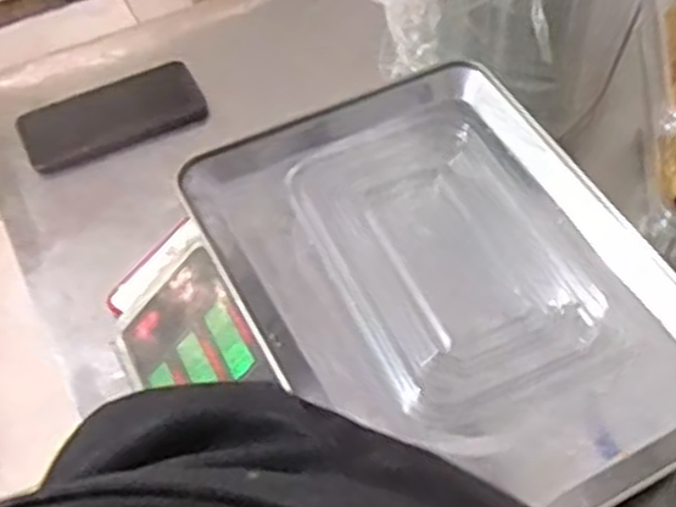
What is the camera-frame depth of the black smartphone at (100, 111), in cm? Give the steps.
Opposite edges: (23, 150), (199, 86)
Actual size across the line of sight ~ 17.1 cm
Apparent size = sqrt((199 - 23)**2 + (150 - 86)**2) = 187 px
Focal length ~ 860 px
Distance = focal length * actual size / apparent size = 860 * 17.1 / 187 = 78.6 cm
